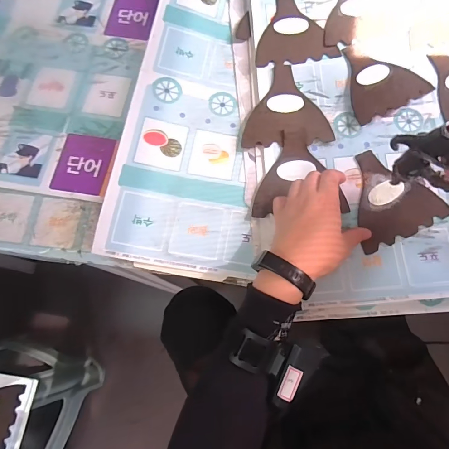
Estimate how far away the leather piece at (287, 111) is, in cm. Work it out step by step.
Opposite edges: (241, 138), (335, 138)
Physical size ≈ 12.8 cm
Size in the image = 335 - 241 = 94 px
Focal length ≈ 340 px
Distance from the camera = focal length * physical size / size in the image = 340 * 12.8 / 94 = 46.3 cm
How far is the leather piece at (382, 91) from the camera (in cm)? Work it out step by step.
Opposite edges: (349, 86), (434, 86)
Physical size ≈ 11.7 cm
Size in the image = 434 - 349 = 85 px
Distance from the camera = focal length * physical size / size in the image = 340 * 11.7 / 85 = 46.8 cm
